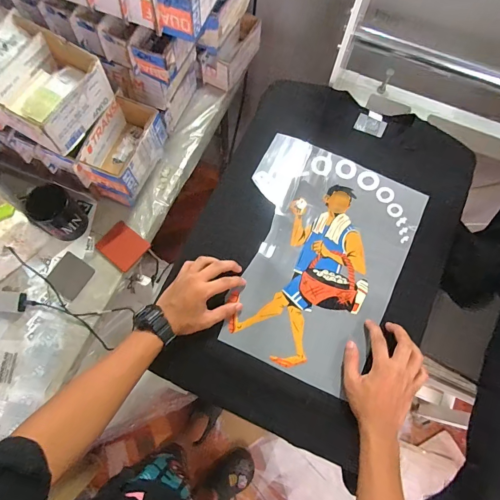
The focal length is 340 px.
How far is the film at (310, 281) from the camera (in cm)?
56.7
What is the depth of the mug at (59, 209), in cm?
68.0
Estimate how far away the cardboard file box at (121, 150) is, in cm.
64.1
